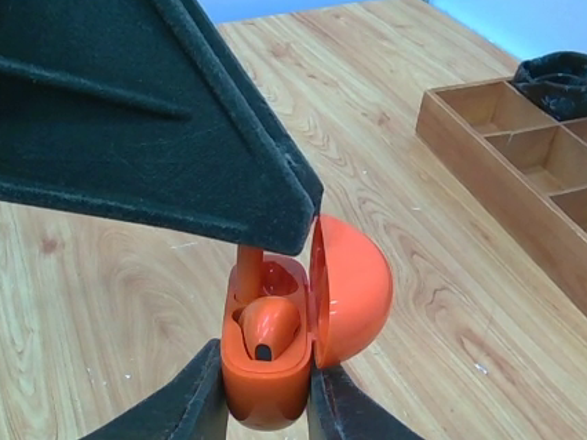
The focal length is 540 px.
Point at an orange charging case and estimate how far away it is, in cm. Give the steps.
Location: (352, 288)
Edge pixels: (224, 380), (363, 235)
Span in the image = sqrt((363 - 224)^2 + (380 - 235)^2) = 201 px
Actual span ≈ 4.5 cm
Depth = focal length * actual span / span in the image = 540 * 4.5 / 201 = 12.1 cm
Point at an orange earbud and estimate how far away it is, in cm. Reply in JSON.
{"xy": [251, 272], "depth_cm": 13.0}
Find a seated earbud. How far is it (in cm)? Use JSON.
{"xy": [269, 327], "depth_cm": 11.7}
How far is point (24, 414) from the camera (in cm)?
32.0
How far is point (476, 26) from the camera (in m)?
0.764
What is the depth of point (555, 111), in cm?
48.6
